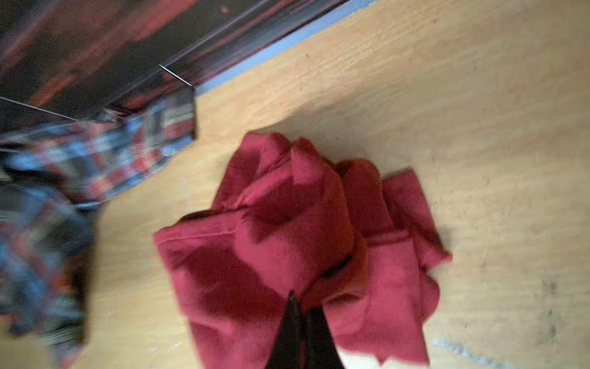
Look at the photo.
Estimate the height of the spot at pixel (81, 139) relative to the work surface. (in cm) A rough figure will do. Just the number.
4
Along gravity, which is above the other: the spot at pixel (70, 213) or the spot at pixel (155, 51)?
spot at pixel (155, 51)
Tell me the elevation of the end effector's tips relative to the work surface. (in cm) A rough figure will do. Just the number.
12
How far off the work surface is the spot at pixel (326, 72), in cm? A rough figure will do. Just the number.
0
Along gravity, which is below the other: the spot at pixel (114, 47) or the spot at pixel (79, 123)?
spot at pixel (79, 123)
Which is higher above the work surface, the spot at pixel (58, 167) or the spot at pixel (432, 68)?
spot at pixel (58, 167)
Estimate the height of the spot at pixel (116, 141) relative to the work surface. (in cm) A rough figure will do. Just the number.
2
